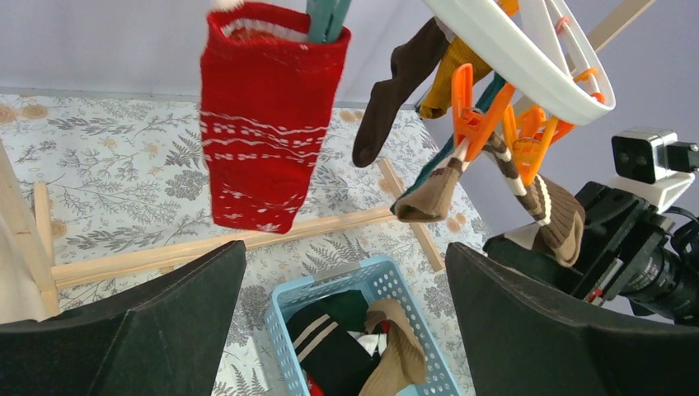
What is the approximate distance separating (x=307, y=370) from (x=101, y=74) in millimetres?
562

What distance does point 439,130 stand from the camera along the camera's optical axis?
1014 mm

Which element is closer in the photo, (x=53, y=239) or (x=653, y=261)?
(x=653, y=261)

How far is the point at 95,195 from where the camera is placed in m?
0.491

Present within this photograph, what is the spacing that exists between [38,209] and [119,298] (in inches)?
19.21

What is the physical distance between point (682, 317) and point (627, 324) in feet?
1.200

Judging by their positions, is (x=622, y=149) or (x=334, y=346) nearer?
(x=622, y=149)

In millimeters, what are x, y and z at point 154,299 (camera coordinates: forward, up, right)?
(83, -23, -47)

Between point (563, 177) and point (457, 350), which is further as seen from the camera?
point (563, 177)

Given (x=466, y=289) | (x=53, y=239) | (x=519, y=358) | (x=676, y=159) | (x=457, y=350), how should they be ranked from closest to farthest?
(x=519, y=358), (x=466, y=289), (x=676, y=159), (x=53, y=239), (x=457, y=350)

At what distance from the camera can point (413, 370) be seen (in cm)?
53.5

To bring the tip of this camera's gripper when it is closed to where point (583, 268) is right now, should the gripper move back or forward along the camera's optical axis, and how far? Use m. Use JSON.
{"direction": "forward", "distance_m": 0.143}

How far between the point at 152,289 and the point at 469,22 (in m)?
0.145

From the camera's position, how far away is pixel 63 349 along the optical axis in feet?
0.181

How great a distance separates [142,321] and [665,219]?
347 mm

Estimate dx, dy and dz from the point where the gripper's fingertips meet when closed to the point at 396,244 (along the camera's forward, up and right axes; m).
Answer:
(0.551, -0.066, 0.092)

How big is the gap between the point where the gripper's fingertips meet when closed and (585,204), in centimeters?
25.9

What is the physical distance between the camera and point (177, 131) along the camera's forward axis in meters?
0.611

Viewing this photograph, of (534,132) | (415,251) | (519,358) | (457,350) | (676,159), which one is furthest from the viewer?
(415,251)

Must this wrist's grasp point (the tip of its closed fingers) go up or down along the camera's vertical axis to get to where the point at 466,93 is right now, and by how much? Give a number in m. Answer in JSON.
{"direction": "up", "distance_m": 0.081}

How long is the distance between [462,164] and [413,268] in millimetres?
503

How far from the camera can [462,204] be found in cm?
87.3

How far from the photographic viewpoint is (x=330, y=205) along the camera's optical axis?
0.678 m

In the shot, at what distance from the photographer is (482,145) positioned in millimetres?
207

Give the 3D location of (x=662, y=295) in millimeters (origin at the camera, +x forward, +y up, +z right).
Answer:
(307, -82, 272)

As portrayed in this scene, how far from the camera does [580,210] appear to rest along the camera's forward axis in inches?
10.89

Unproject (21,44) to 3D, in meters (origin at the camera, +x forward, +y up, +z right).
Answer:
(0.490, 0.218, -0.460)
